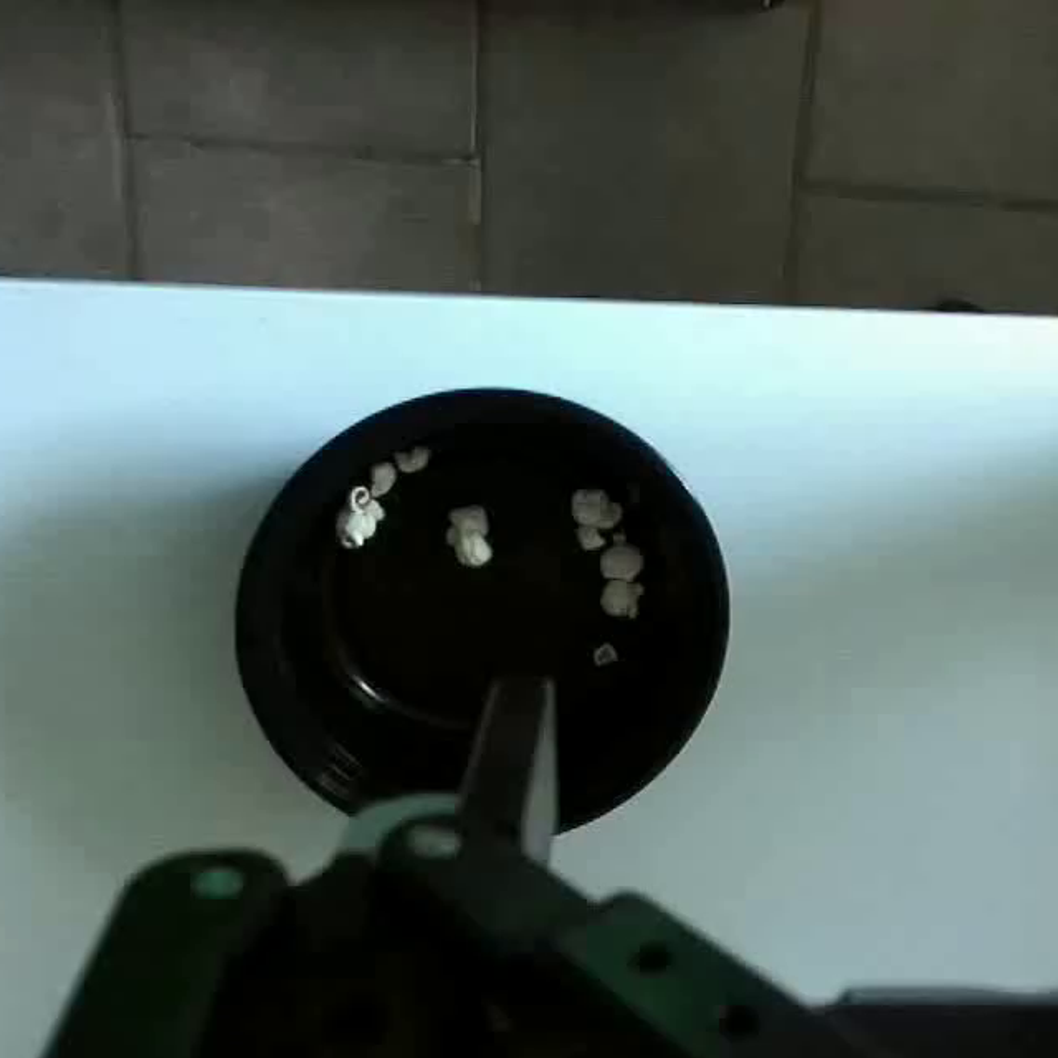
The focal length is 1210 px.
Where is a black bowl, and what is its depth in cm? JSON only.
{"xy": [386, 630], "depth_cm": 48.8}
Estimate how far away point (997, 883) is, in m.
0.599
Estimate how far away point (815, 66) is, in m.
1.124
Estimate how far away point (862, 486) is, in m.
0.509
